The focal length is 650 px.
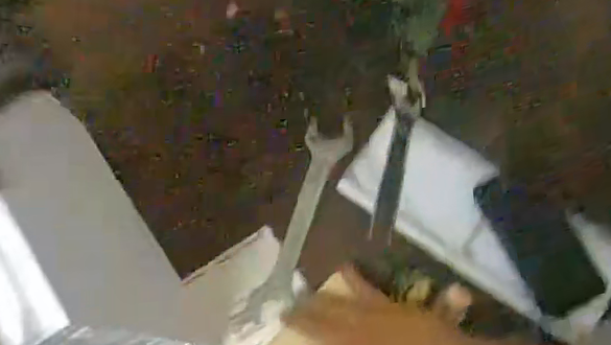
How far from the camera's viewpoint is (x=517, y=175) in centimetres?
66.6

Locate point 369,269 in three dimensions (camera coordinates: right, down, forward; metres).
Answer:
(0.068, 0.103, 0.690)

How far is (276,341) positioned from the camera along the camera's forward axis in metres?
0.666

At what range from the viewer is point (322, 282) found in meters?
0.688

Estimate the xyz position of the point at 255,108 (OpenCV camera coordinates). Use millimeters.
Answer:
(-56, -71, 721)

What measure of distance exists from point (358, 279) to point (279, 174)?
0.469 feet

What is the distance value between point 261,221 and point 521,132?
28.9 cm

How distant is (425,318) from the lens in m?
0.672

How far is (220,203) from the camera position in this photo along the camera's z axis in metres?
0.711

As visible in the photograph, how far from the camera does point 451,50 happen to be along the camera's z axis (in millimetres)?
682

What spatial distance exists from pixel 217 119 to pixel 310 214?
14.7cm

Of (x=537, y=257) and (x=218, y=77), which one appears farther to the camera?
(x=218, y=77)

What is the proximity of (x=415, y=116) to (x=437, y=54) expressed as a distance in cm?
7.1

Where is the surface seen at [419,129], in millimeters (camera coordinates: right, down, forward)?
(126, -48, 711)

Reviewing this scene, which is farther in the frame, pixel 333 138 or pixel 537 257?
pixel 333 138

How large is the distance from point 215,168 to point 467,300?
30.3 cm

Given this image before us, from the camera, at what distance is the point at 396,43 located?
0.705 meters

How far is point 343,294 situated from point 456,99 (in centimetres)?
24.0

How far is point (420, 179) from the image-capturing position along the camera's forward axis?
0.705 meters

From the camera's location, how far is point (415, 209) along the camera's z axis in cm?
70.5
